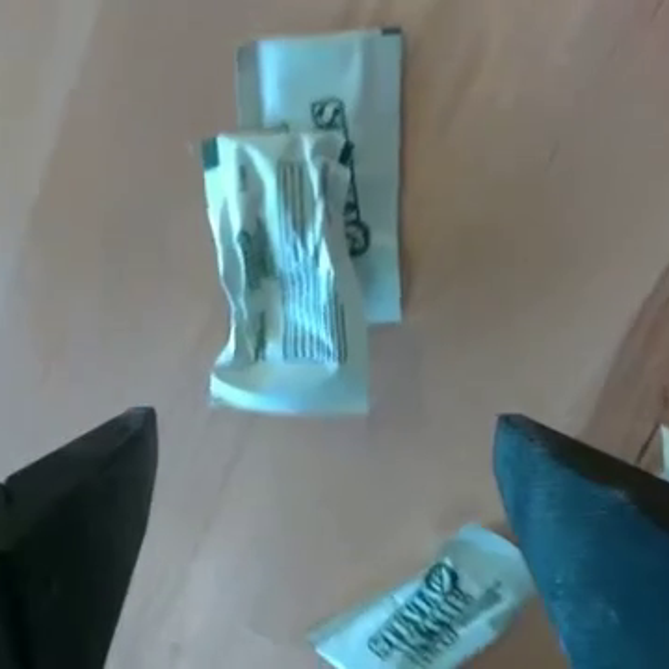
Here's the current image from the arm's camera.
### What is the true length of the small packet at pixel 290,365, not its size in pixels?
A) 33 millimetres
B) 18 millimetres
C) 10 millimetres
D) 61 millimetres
D)

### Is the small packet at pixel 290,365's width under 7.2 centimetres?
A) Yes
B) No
A)

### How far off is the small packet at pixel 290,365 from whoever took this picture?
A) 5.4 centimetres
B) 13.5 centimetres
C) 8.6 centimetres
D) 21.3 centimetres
B)

